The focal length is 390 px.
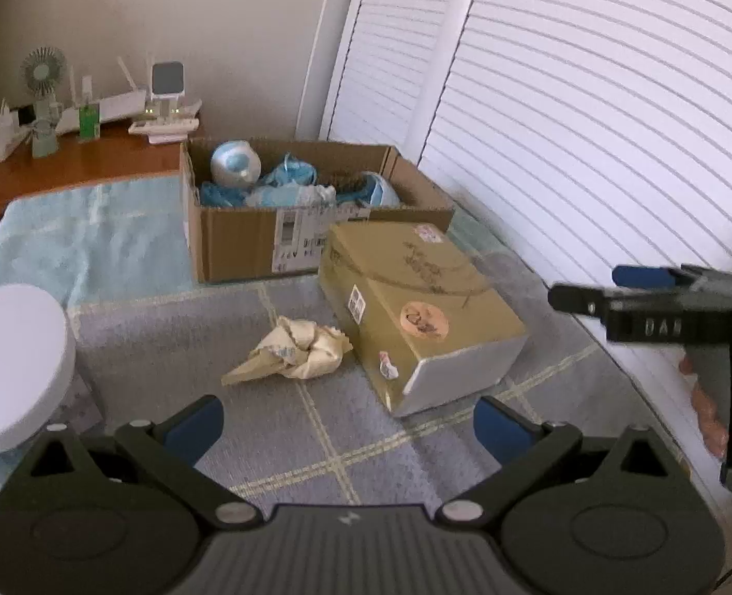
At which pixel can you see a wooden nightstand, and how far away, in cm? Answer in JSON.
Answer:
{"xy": [69, 166], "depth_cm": 47.4}

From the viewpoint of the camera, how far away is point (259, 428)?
0.683 ft

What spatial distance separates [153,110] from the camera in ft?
2.145

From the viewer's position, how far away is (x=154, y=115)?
63.9cm

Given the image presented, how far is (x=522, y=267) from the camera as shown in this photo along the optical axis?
1.355 ft

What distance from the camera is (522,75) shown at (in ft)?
1.315

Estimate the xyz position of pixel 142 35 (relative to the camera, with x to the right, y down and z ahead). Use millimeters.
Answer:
(-500, -604, 614)

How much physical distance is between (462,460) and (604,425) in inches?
5.87

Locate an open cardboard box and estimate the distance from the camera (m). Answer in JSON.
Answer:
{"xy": [249, 239], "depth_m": 0.267}

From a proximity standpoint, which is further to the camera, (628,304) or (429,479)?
(429,479)

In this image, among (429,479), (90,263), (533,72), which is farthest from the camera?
(533,72)

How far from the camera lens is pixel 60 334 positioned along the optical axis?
13.7 centimetres

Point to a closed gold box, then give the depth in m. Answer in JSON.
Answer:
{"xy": [420, 307], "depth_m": 0.227}

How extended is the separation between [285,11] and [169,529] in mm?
1030

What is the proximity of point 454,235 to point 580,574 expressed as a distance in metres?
0.414

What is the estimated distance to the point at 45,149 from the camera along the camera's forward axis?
1.581ft

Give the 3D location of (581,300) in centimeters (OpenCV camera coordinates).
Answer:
(12.8, 0.1, 20.3)

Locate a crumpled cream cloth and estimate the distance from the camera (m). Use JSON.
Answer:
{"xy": [297, 348], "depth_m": 0.224}

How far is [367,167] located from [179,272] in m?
0.240

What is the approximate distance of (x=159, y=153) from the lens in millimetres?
563
